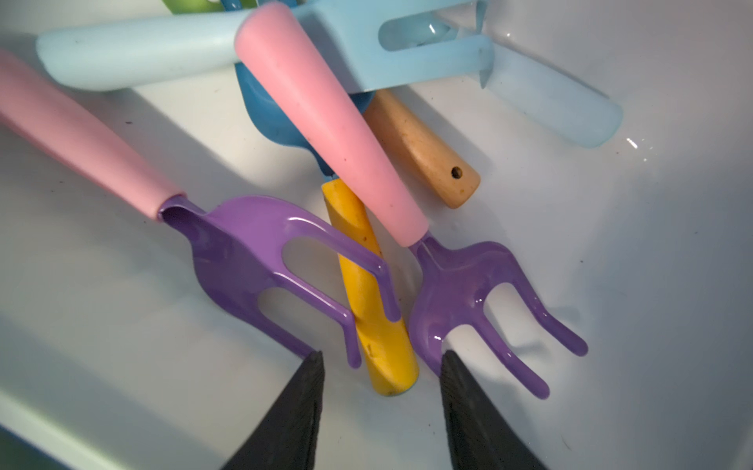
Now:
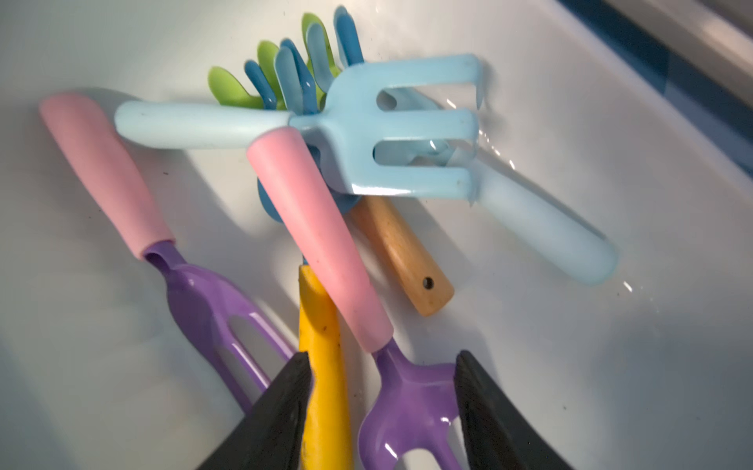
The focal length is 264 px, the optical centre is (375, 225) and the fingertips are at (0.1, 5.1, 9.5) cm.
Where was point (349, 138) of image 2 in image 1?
[348, 25]
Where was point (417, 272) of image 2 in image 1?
[444, 164]
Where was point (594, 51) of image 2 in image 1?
out of view
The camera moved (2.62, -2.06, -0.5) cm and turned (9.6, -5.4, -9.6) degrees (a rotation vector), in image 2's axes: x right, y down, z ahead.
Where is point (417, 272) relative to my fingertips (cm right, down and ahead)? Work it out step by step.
In image 1: (444, 164)
Lens distortion: small
With the camera's turn undone = (444, 164) rotated by (-9.6, 5.4, 9.6) degrees = (475, 222)
Shift in x = 475 − 417 = 58 px
Pixels from centre = 475 − 375 = 100 px
Depth = (focal length × move right − pixels from centre × move ahead) ÷ shift = (264 × 2.62 − 100 × (-0.5)) ÷ 58 = (691.68 − (-50)) ÷ 58 = 741.68 ÷ 58 = 12.8 cm
Right of the camera ≈ 2.1 cm
Down from the camera ≈ 2.1 cm
Offset = (right, down, depth) − fingertips = (2.1, 2.1, 12.8) − (0.1, 5.1, 9.5) = (2.0, -3.0, 3.3) cm
Between the fingers? no
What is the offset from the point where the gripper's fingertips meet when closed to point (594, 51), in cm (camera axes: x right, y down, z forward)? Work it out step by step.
In image 1: out of view, so can't triangulate
Depth by eye ≈ 11.1 cm
Right of the camera ≈ 9.3 cm
Down from the camera ≈ -6.8 cm
Offset = (right, down, depth) − fingertips = (9.3, -6.8, 11.1) − (0.1, 5.1, 9.5) = (9.2, -11.9, 1.6) cm
Between the fingers? no
